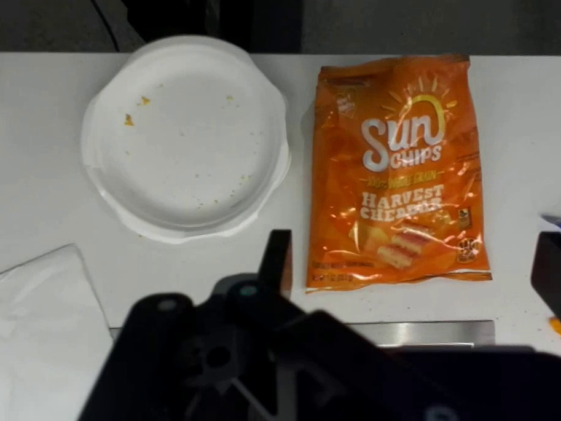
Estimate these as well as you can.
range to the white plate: 0.331m
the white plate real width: 0.142m
